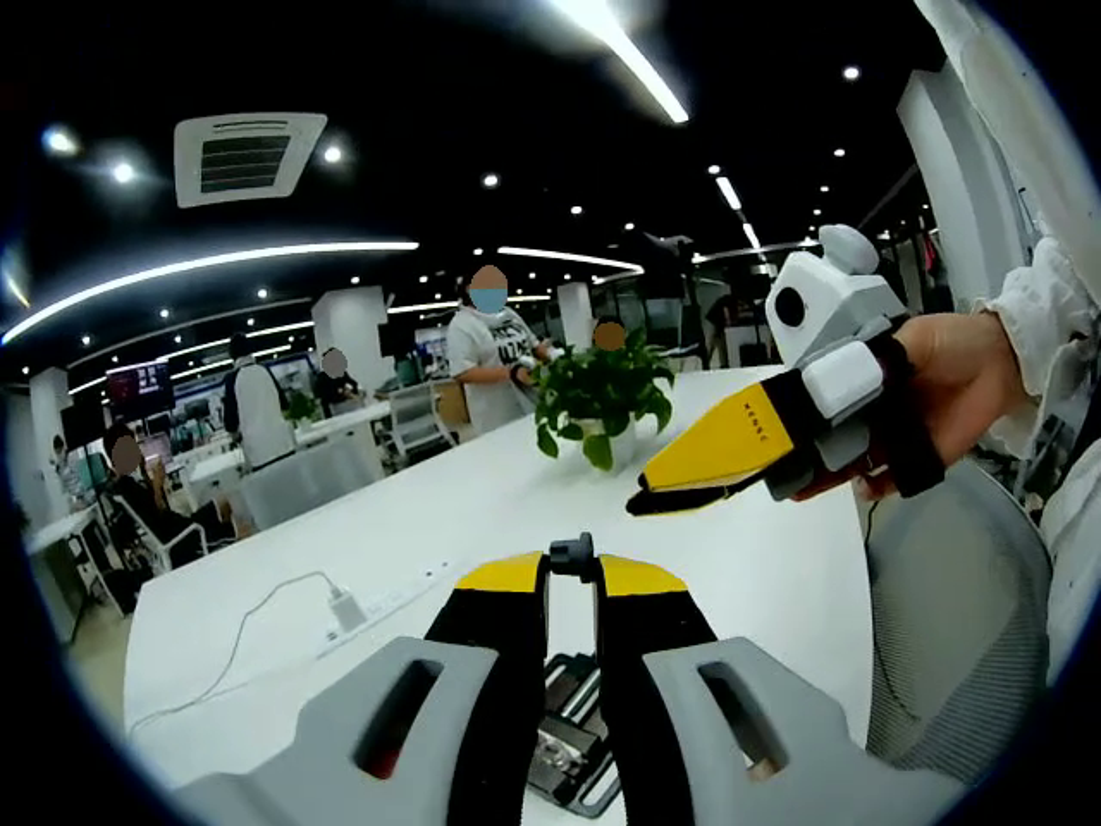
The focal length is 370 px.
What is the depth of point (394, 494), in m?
0.89
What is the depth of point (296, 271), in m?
3.85
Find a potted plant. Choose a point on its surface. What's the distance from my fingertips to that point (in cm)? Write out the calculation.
Where the fingertips would meet: pixel (574, 573), depth ≈ 11.6 cm
Potted plant: pixel (597, 391), depth ≈ 76.8 cm
Forward = object depth - fingertip depth = 76.8 - 11.6 = 65.2 cm
Right of the fingertips ≈ 6.8 cm
Down from the fingertips ≈ -8.2 cm
Total distance = sqrt(forward^2 + right^2 + down^2) = sqrt(65.2^2 + 6.8^2 + (-8.2)^2) = 66.1 cm
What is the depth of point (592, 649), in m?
0.33
